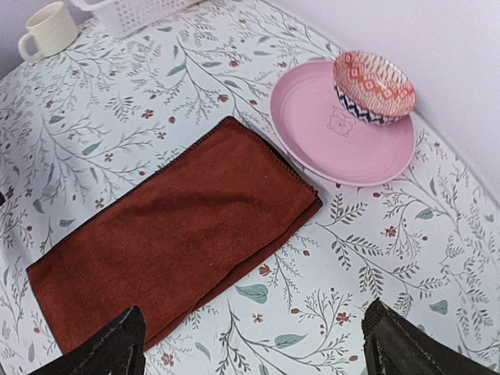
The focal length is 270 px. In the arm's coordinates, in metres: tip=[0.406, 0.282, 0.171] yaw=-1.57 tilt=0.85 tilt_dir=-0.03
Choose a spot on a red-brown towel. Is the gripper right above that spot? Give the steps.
Red-brown towel: pixel (174, 242)
Where the gripper would land: (250, 306)
Error right in the picture ≈ -0.076 m
Error up in the picture ≈ 0.063 m
Picture right, in the arm's axes = (cos(yaw), sin(yaw)) = (cos(-1.57), sin(-1.57)) = (0.001, -1.000)
Picture up, in the arm's axes = (-sin(yaw), cos(yaw)) = (1.000, 0.001)
Move = error right × picture right + error up × picture up = -0.076 × (0.001, -1.000) + 0.063 × (1.000, 0.001) = (0.063, 0.076) m
New position = tip + move = (0.406, 0.282) + (0.063, 0.076) = (0.469, 0.358) m
Distance to move = √(0.063² + 0.076²) = 0.099 m
Lined up (within 0.02 m)? 0.099 ≥ 0.02, so no
